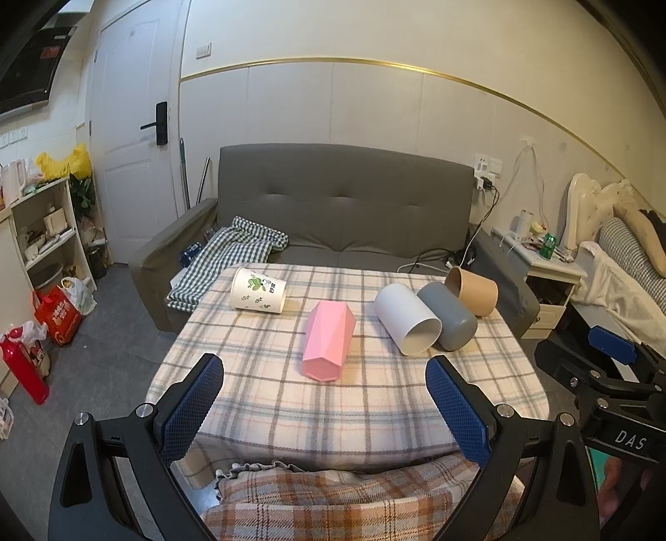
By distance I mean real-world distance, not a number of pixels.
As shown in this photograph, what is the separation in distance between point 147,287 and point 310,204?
72.8 centimetres

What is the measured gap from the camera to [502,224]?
3.638 ft

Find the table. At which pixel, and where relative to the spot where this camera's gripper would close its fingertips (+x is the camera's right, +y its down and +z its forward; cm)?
(258,399), offset (-7.8, 10.3, 15.0)

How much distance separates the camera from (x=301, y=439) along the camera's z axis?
0.792 feet

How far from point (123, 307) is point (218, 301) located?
1.226m

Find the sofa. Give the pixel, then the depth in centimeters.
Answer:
(346,208), 104.3 centimeters

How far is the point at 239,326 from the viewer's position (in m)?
0.389

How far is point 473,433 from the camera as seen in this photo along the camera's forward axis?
2.49 inches

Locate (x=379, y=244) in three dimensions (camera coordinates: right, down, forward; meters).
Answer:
(0.244, -0.175, 1.085)

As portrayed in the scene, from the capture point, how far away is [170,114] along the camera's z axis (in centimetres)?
96.0

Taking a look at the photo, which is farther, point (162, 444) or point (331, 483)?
point (331, 483)

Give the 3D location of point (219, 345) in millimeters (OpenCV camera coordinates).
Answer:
(-154, 89, 350)

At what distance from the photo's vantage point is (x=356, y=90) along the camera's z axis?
0.876 meters

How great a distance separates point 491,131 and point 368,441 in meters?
1.337

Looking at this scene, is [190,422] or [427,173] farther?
[427,173]

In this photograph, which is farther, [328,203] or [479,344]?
[328,203]

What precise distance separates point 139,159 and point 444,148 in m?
1.672

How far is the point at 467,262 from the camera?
100.9 centimetres

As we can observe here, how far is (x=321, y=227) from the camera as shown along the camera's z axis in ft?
3.557
